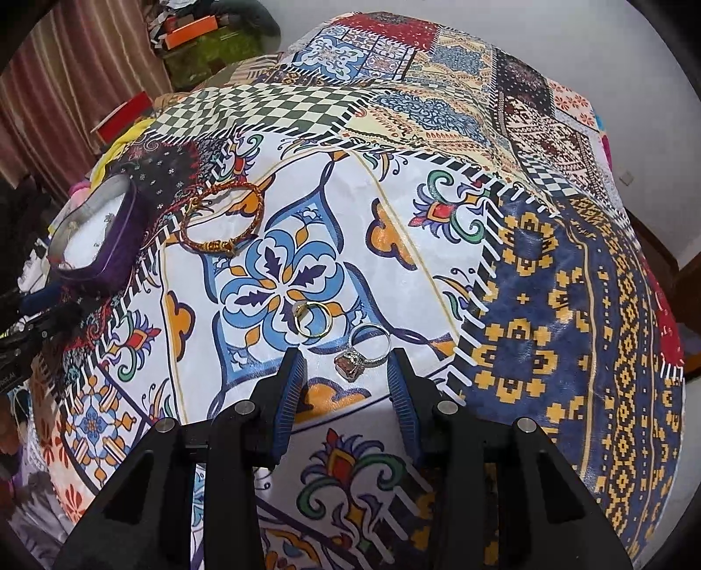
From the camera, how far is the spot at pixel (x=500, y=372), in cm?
10.1
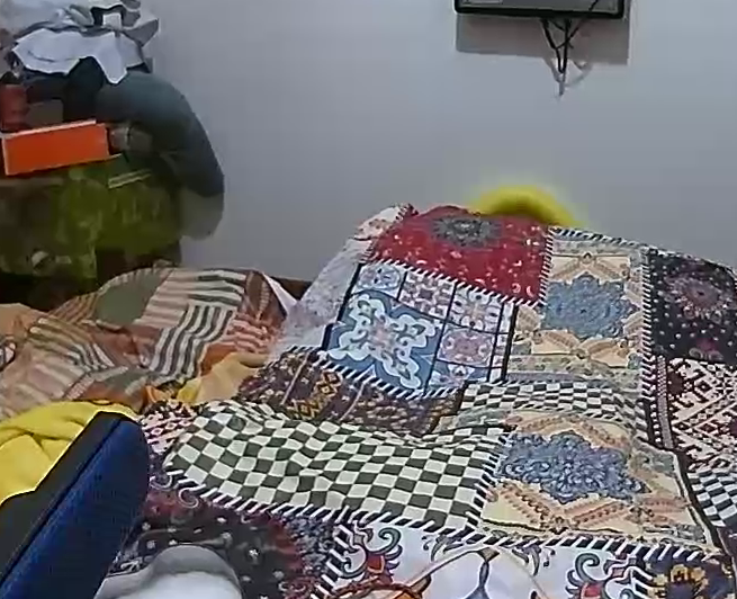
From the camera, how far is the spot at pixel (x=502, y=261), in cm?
96.8
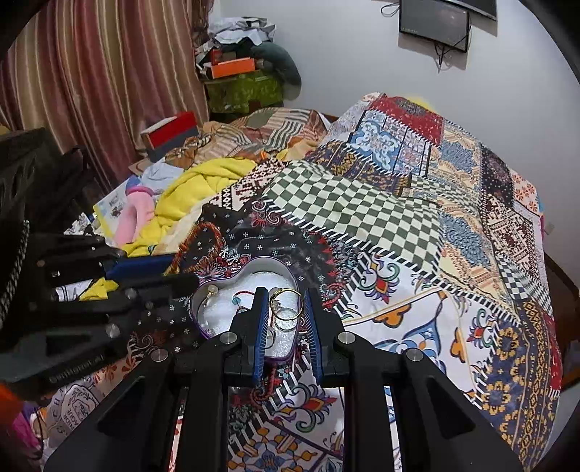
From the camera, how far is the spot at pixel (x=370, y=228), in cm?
25.7
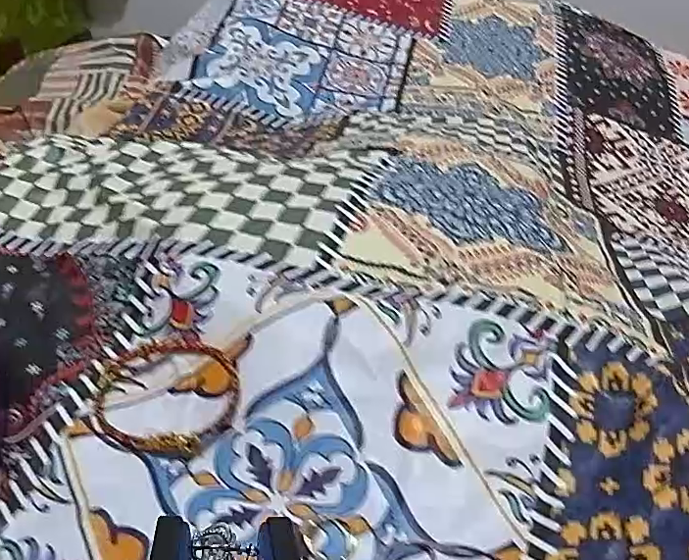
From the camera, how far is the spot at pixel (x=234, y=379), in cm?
24.9
